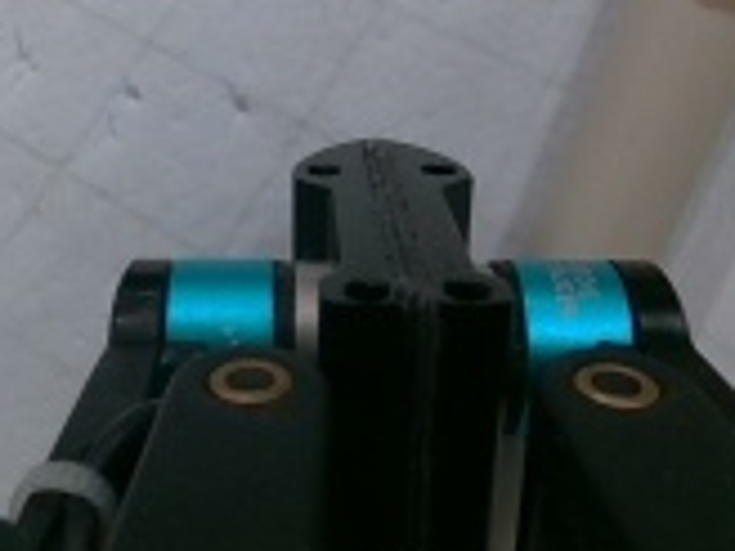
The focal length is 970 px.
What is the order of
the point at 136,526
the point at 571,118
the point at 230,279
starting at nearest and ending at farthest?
the point at 136,526 < the point at 230,279 < the point at 571,118

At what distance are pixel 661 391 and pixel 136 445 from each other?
0.118 feet

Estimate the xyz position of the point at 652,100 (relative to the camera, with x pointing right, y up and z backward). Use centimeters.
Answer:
(3.2, 2.0, -11.3)

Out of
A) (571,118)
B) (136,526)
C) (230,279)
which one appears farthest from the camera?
(571,118)

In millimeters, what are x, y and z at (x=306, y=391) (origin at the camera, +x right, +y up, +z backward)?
(-4, -8, -66)

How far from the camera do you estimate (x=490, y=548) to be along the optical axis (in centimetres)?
8.6

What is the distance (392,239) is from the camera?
0.08 meters

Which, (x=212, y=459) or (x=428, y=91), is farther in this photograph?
(x=428, y=91)

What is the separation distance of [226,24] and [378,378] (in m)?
0.07

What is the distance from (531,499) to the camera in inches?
2.83

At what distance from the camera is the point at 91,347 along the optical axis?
11.1 cm

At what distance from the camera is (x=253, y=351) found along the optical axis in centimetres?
6.9

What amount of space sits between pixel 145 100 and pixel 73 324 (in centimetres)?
2.9

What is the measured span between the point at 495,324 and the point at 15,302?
6.5cm

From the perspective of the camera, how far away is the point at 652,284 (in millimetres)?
77

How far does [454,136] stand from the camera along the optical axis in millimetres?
115

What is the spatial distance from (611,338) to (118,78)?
0.07 metres

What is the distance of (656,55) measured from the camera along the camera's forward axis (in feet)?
0.38

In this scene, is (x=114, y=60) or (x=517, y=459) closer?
(x=517, y=459)

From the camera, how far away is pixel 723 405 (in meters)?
0.07

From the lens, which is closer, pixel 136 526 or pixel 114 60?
pixel 136 526

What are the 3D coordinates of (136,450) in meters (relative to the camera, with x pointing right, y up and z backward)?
(-0.016, -0.012, -0.068)
